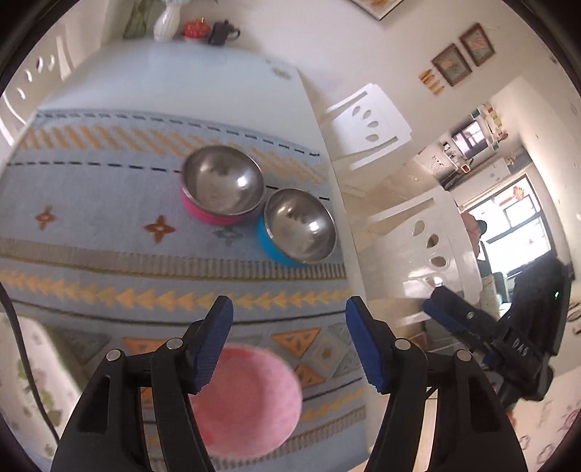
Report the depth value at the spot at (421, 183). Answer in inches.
Roughly 137.6 in.
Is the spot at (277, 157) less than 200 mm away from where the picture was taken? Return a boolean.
False
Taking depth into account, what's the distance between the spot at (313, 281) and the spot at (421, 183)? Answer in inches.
About 162.1 in.
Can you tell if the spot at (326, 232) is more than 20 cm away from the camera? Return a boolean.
True
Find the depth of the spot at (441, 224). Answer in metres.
Roughly 0.543 m.
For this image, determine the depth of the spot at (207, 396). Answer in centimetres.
It's roughly 20.8 cm from the lens.
